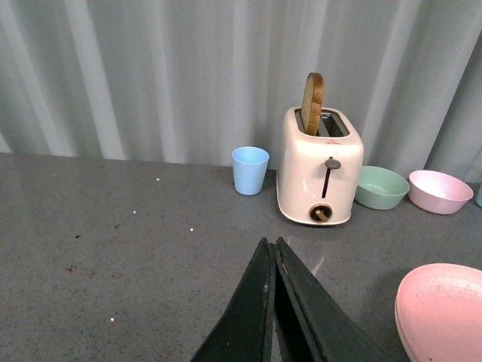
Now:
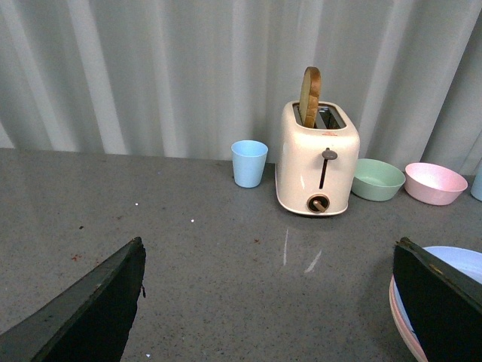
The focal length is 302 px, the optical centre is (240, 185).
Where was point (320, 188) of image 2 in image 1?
[323, 197]
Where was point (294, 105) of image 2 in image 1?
[296, 111]
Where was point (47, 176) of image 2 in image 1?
[43, 182]
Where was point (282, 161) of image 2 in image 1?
[283, 169]
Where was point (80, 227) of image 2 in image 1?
[77, 236]
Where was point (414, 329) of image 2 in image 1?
on the gripper
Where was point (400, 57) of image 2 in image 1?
[404, 63]
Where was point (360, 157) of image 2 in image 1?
[363, 165]
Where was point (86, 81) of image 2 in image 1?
[84, 85]
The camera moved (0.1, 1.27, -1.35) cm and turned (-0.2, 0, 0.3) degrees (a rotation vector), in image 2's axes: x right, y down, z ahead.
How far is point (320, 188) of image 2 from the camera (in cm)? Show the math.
In image 1: (323, 197)
Lens distortion: small
With the camera's turn undone = (323, 197) rotated by (0.2, 0, -0.3) degrees = (323, 196)
Shift in y = 196 - 188 = 8 px, too small to triangulate
Estimated depth: about 52.2 cm
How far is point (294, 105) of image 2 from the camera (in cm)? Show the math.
In image 1: (296, 111)
Lens distortion: small
With the camera's turn undone = (296, 111) rotated by (0.2, 0, -0.3) degrees = (296, 110)
Shift in y = 110 - 105 = 5 px, too small to triangulate
Estimated depth: about 65.5 cm
